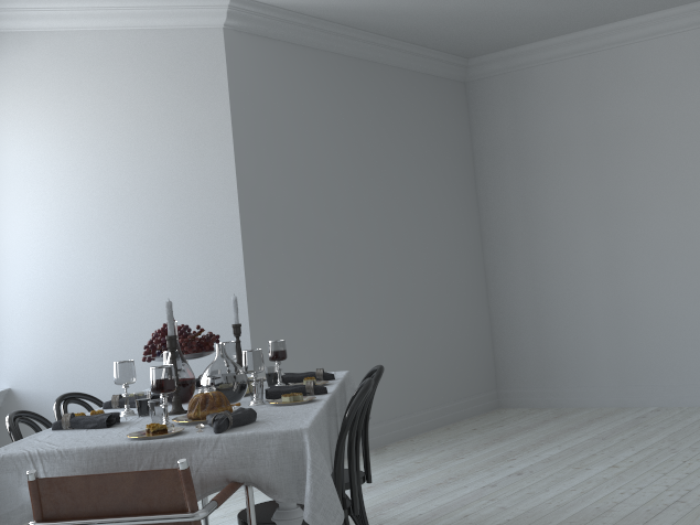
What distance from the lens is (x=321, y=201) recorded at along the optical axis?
7.49 metres

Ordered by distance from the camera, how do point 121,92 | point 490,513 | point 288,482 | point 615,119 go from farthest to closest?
point 615,119
point 121,92
point 490,513
point 288,482

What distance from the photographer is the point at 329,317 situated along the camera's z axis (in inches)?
292

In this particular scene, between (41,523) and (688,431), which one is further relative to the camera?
(688,431)

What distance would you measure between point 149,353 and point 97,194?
2.27m

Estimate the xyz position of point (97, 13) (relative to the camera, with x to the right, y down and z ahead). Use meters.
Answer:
(-1.69, -1.66, 6.47)

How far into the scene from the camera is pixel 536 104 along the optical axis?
29.7ft

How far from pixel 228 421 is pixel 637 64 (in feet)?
21.3

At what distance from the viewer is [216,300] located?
21.9 feet

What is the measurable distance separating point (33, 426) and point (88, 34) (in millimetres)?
3457

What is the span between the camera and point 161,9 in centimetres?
657

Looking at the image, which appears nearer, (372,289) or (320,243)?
(320,243)

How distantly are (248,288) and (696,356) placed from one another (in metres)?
3.98

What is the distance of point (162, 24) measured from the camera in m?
6.64

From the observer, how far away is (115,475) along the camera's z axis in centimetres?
271

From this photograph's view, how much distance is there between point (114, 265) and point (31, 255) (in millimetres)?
528

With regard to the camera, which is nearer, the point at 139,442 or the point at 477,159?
the point at 139,442

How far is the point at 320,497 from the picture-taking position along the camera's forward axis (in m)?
2.95

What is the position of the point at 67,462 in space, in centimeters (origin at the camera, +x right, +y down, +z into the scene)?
(-87, 62, 304)

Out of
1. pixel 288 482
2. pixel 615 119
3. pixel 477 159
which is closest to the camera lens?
pixel 288 482

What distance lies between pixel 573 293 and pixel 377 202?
213cm

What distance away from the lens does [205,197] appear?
668 cm

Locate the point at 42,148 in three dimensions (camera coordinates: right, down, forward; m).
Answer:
(-2.03, -0.75, 6.41)
